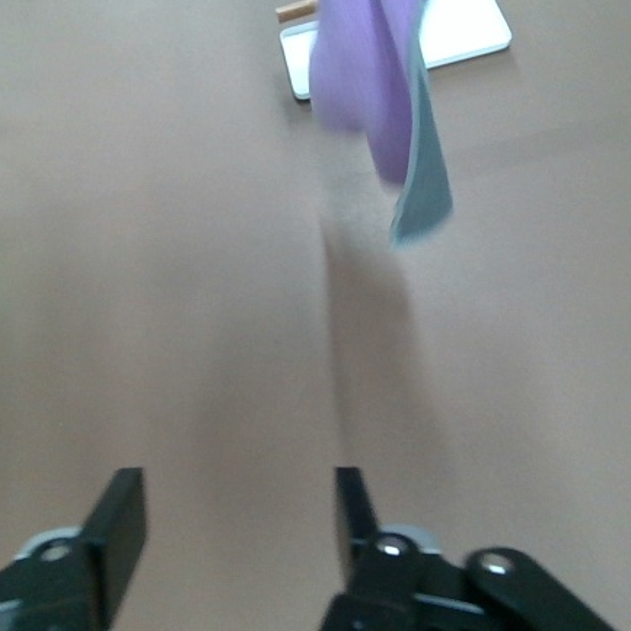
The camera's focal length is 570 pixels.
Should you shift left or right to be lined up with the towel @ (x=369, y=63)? right
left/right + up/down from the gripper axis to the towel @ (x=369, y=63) right: 6.3 centimeters / up: 16.3 centimeters
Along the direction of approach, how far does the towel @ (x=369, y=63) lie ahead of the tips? roughly 16.5 centimeters
